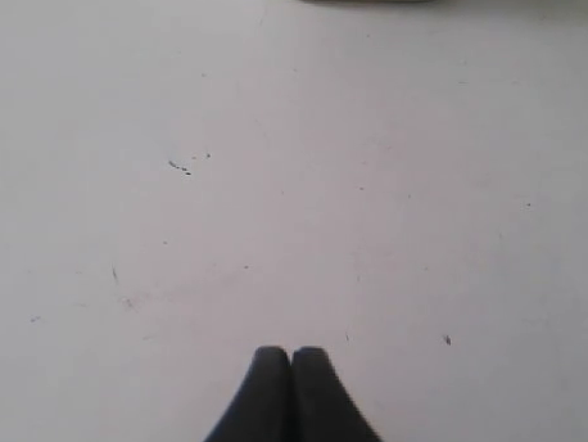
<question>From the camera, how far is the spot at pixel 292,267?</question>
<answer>27.2cm</answer>
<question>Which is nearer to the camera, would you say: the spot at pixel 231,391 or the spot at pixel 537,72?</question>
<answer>the spot at pixel 231,391</answer>
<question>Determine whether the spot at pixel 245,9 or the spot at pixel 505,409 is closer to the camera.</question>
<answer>the spot at pixel 505,409</answer>
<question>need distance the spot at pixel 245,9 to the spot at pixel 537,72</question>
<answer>18.8cm</answer>
